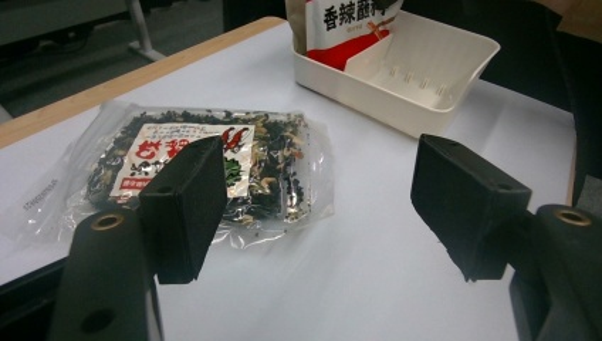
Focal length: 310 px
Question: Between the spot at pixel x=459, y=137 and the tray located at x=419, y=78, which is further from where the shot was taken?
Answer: The tray located at x=419, y=78.

